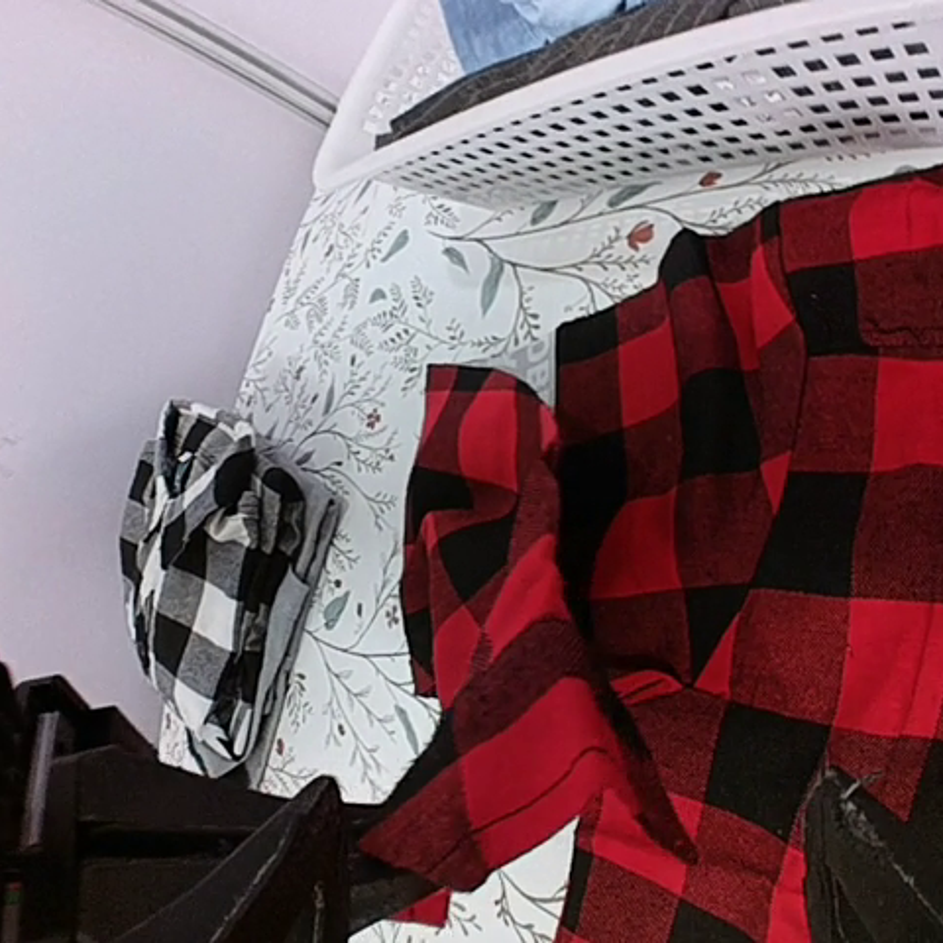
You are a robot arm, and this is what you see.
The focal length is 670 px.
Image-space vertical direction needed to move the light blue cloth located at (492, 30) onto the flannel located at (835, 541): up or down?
Down
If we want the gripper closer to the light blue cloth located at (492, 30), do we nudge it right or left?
Left
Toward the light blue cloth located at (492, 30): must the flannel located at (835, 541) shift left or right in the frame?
Left
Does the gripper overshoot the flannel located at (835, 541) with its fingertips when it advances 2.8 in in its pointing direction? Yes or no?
No
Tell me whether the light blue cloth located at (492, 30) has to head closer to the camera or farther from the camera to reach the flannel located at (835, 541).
Closer
